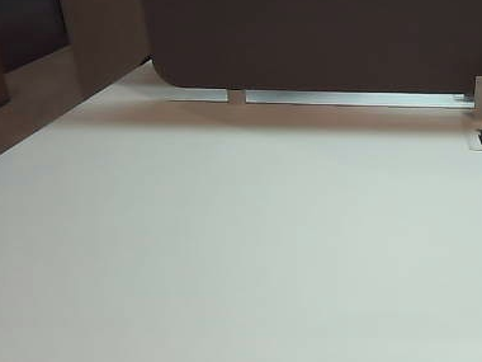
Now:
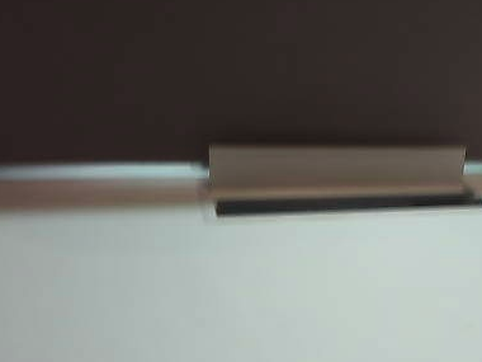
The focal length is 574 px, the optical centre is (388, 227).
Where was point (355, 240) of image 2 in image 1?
out of view
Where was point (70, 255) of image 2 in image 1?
[352, 170]
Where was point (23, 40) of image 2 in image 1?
out of view
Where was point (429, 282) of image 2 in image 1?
out of view
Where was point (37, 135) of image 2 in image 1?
[327, 62]
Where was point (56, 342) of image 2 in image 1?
[343, 241]
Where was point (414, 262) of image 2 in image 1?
out of view
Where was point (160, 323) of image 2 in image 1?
[431, 236]
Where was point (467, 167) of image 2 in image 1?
out of view
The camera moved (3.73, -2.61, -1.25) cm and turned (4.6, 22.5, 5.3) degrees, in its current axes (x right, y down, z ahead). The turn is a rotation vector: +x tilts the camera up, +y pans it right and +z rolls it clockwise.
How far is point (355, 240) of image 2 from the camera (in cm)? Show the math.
Match in image 1: out of view, so can't triangulate
Estimated depth ≈ 66.0 cm
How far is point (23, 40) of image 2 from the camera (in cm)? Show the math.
Match in image 1: out of view, so can't triangulate
Estimated depth ≈ 64.8 cm
